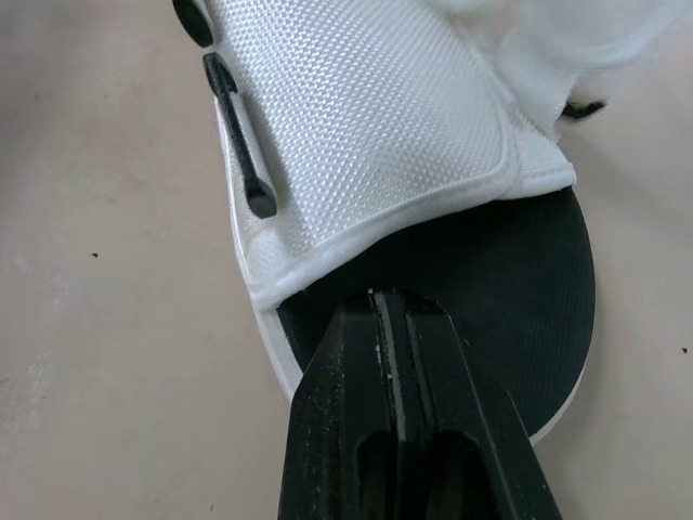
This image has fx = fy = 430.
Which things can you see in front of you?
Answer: I can see a white and black slide sandal, part of something whitish at the top right, a pale surface with a few dark specks, and my black gripper.
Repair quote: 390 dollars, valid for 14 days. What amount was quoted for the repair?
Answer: The repair was quoted at 390 dollars.
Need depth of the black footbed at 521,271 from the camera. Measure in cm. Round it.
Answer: About 12 centimeters.
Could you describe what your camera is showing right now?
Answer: My black gripper is reaching down over a slip-on sandal with a textured white strap and a dark sole, lying on a pale beige surface.
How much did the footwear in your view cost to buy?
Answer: I can't tell what it cost just by looking at it.
